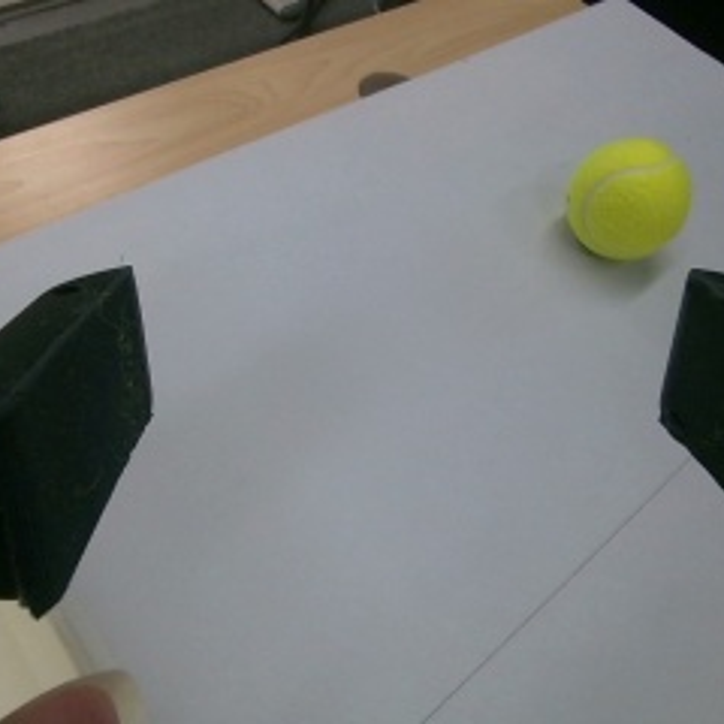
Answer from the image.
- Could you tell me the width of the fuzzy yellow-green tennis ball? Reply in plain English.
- Probably around 0.062 m.
